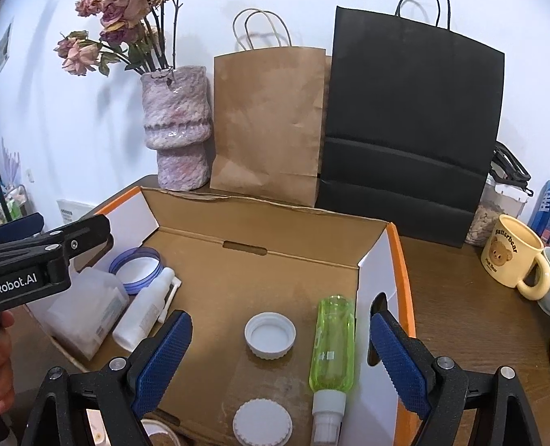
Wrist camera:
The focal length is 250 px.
Input: What is the depth value of the cardboard box at pixel (269,227)? Round it.
Output: 11 in
Input: what is distance between the point at (228,418) and the cardboard box at pixel (269,227)
Round it.
Output: 8 in
Input: What's the distance to the point at (346,335) from the camera position? Round it.
Output: 7 in
Input: Am I right that the point at (228,418) is closer to the camera than the point at (389,68), or not?
Output: yes
Input: If I'm looking through this camera, how far away is the point at (400,227)? Round it.
Output: 13 in
Input: Depth of the point at (442,74) from the viewer? Round it.
Output: 9 in
